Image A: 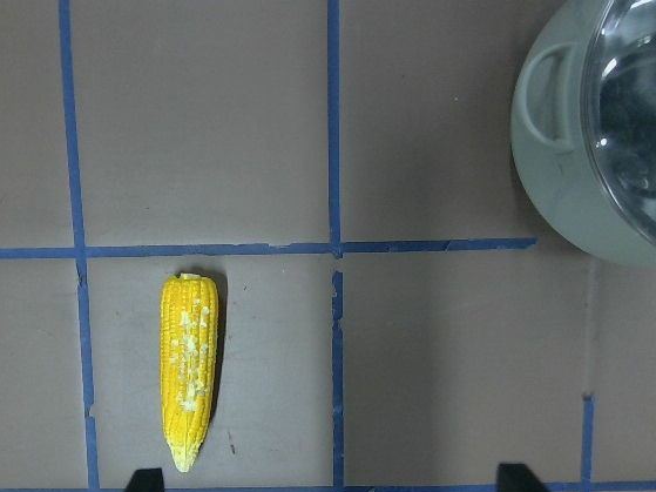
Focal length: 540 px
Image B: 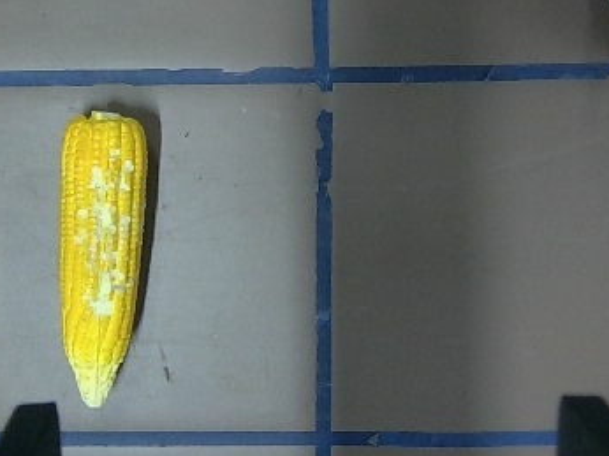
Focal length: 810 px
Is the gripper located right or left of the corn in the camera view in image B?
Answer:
Right
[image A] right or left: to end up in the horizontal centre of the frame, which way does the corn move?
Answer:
Right
